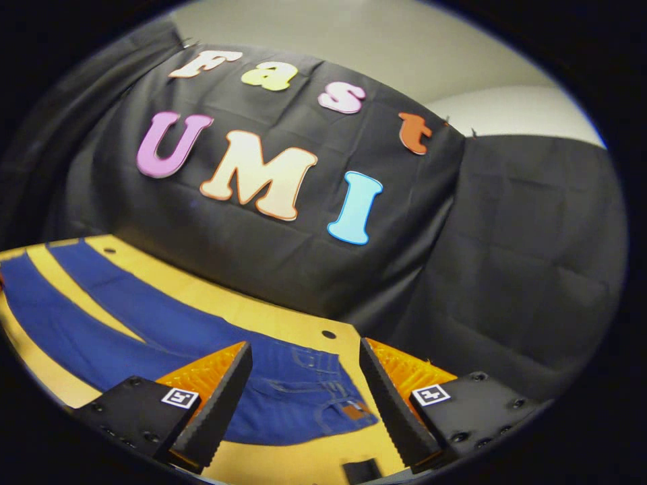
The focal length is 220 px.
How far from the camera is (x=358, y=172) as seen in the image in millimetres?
781

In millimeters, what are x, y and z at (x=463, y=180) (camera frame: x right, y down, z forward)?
(731, -364, 904)

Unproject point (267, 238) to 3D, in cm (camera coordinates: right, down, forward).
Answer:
(-19.6, -1.8, 73.4)

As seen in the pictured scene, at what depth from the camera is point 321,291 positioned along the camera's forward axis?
829mm

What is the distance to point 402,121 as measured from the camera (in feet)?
2.680

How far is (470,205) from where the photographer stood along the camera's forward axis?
843 mm

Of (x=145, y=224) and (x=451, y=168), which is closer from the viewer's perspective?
(x=145, y=224)

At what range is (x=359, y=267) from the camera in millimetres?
842

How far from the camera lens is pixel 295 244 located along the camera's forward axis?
0.762 meters

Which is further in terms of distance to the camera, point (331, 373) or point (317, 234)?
point (317, 234)

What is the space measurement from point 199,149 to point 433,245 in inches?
43.30

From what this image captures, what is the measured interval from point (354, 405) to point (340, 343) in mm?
350

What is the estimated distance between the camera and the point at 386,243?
84.7 centimetres

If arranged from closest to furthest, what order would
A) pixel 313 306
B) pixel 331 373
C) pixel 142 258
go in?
1. pixel 331 373
2. pixel 142 258
3. pixel 313 306

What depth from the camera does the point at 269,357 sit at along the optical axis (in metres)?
0.418

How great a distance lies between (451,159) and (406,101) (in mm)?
416

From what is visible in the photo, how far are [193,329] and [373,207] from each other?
753mm

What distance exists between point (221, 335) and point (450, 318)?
34.40 inches

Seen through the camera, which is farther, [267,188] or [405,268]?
[405,268]

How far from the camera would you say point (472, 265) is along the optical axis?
0.766 m

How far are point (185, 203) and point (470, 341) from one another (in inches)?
49.51

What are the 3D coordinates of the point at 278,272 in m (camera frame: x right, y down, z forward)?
(-0.166, 0.125, 0.768)

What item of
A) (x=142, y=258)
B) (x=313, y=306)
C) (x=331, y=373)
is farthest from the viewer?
(x=313, y=306)
